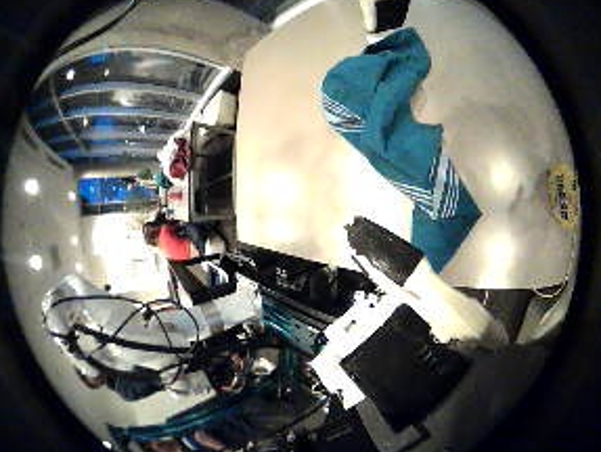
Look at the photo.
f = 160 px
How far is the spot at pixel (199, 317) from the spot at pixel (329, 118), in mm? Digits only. 572
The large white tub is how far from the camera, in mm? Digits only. Not in the image
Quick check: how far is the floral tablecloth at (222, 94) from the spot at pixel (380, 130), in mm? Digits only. Can't see any floral tablecloth
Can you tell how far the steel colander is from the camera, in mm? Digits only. Can't see any steel colander
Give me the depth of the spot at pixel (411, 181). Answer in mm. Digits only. 203
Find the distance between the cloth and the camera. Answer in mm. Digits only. 202
